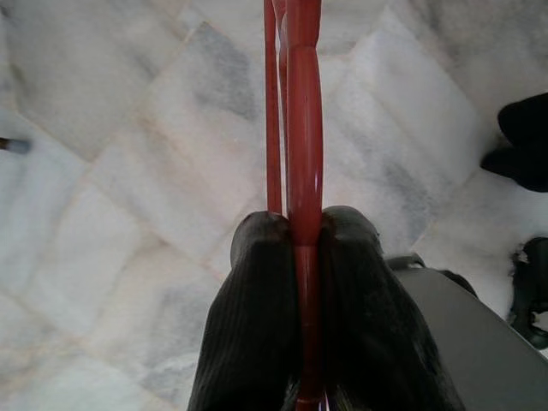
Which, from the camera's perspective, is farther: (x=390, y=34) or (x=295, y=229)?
(x=390, y=34)

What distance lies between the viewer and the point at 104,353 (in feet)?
2.113

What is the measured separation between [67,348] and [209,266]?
317mm

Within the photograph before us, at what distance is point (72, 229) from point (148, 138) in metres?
0.219

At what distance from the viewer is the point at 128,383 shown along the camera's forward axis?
648 millimetres

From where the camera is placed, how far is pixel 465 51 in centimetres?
60.3

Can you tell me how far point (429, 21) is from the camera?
0.603 meters

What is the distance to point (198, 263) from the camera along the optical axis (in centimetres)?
62.3

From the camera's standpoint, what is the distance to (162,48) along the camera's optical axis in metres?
0.609

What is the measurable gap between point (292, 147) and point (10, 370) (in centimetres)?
82.9

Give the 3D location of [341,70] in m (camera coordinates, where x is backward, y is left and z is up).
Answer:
(-0.606, -0.110, 0.237)

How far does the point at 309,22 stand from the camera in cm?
8.3

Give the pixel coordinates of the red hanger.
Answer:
(291, 128)

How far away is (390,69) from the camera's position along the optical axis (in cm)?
60.6

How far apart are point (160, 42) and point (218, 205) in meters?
0.307

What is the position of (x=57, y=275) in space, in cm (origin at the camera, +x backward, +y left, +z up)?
(-63.2, 40.7, -12.9)

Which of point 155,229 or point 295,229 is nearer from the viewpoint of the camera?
point 295,229
